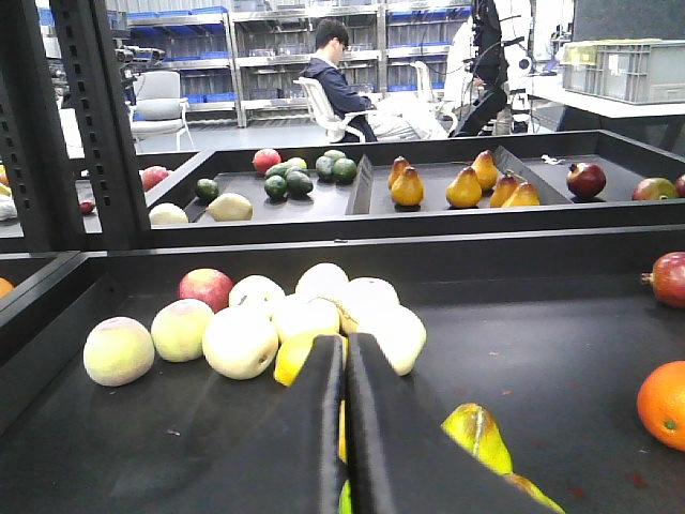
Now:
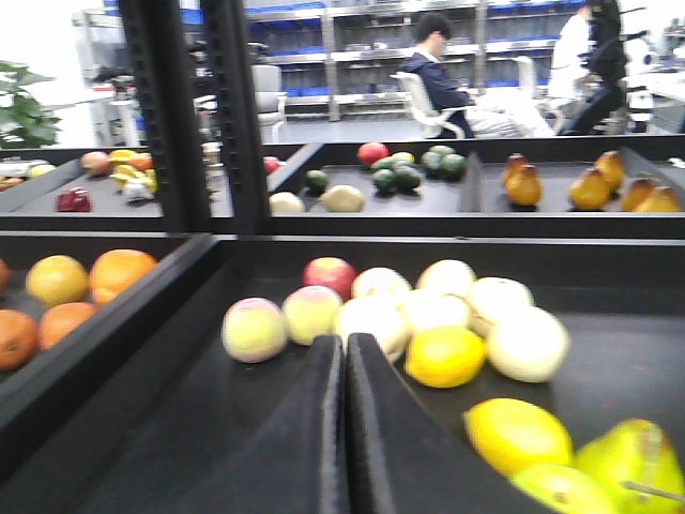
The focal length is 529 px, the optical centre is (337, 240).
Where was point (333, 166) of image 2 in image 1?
[227, 174]
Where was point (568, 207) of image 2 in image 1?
[447, 205]
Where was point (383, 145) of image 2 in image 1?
[276, 151]
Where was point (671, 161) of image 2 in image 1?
[543, 158]
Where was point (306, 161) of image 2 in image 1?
[194, 169]
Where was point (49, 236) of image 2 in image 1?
out of view
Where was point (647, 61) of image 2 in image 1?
[522, 65]
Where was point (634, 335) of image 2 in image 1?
[492, 323]
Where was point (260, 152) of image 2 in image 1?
[133, 162]
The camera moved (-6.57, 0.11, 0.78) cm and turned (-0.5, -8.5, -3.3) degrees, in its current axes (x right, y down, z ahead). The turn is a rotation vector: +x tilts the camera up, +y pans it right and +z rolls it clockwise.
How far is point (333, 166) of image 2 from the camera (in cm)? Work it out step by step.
Same point in image 1: (227, 174)
Lens distortion: small
Without the rotation = (227, 174) rotated by (0.5, 8.5, 3.3) degrees = (311, 167)
Parallax in x = 311 − 333 = -22 px
Pixels from centre = 311 − 337 = -26 px
Depth = (focal length × move right − pixels from centre × move ahead) ÷ parallax = (529 × (-6.57) − (-26) × 0.78) ÷ (-22) = (-3475.53 − (-20.28)) ÷ (-22) = -3455.25 ÷ (-22) = 157.1 cm
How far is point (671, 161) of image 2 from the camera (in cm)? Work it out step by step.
Same point in image 1: (543, 158)
Lens distortion: small
Without the rotation = (543, 158) rotated by (0.5, 8.5, 3.3) degrees = (645, 162)
Parallax in x = 645 − 671 = -26 px
Pixels from centre = 645 − 337 = 308 px
Depth = (focal length × move right − pixels from centre × move ahead) ÷ parallax = (529 × (-6.57) − 308 × 0.78) ÷ (-26) = (-3475.53 − 240.24) ÷ (-26) = -3715.77 ÷ (-26) = 142.9 cm
